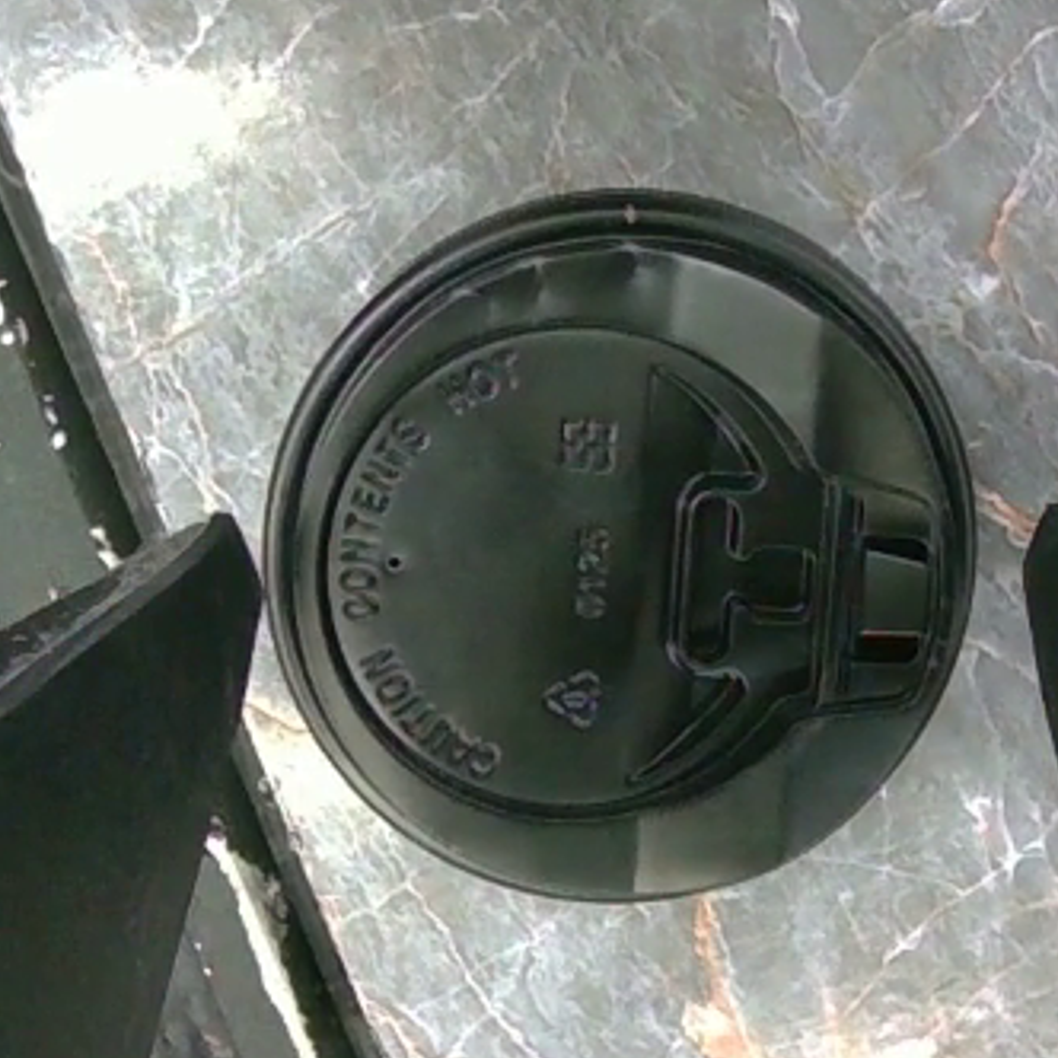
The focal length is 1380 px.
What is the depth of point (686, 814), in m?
0.15
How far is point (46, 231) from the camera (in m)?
0.17
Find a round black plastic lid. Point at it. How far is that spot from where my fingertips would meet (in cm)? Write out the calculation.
Where the fingertips would meet: pixel (638, 551), depth ≈ 15.0 cm
Round black plastic lid: pixel (616, 511), depth ≈ 14.8 cm
Ahead = object depth - fingertip depth = 14.8 - 15.0 = -0.2 cm
Right of the fingertips ≈ -0.2 cm
Down from the fingertips ≈ -0.4 cm
Straight-line distance = √(ahead² + right² + down²) = √((-0.2)² + (-0.2)² + (-0.4)²) = 0.5 cm
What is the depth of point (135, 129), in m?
0.17
